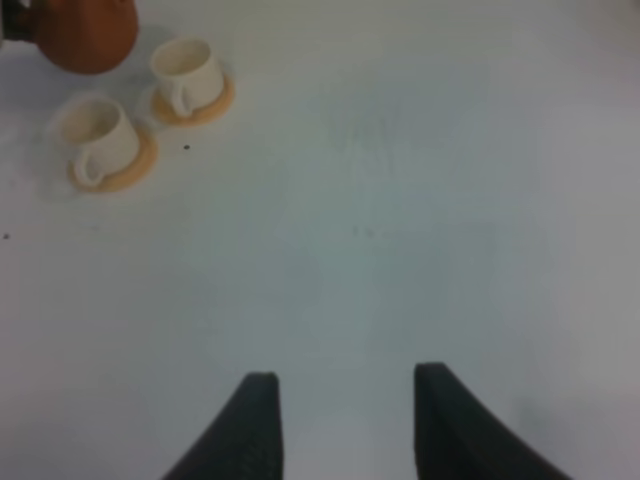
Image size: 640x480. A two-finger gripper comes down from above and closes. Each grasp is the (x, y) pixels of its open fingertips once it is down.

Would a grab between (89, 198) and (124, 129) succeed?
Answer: No

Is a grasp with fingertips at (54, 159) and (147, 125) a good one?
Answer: Yes

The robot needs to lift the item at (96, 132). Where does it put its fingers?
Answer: [[56, 164], [145, 127]]

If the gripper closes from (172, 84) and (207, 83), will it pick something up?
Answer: No

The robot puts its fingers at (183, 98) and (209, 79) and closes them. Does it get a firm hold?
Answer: No

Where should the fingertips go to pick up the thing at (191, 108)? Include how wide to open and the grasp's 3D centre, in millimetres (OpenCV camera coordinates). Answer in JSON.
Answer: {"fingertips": [[148, 96], [233, 72]], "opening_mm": 81, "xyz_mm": [-117, -148, 563]}

